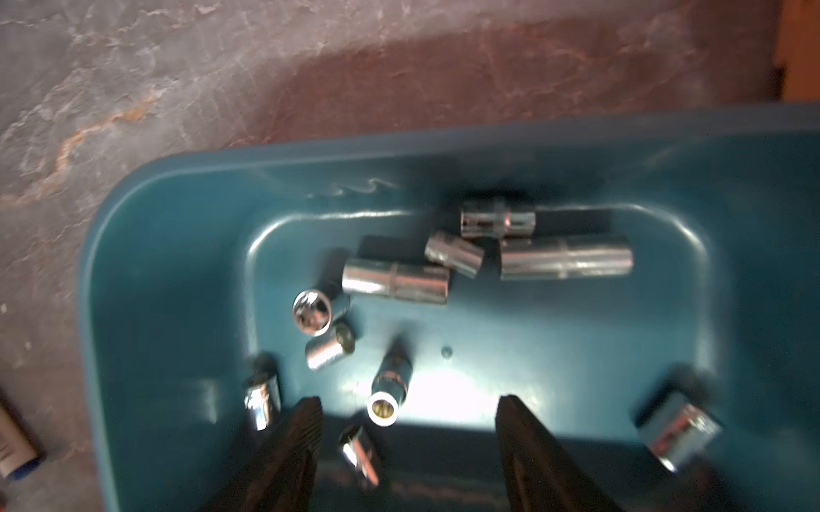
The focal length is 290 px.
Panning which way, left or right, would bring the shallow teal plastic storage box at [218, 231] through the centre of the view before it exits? left
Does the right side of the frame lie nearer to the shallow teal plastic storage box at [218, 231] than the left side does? no
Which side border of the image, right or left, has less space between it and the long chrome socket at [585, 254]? right
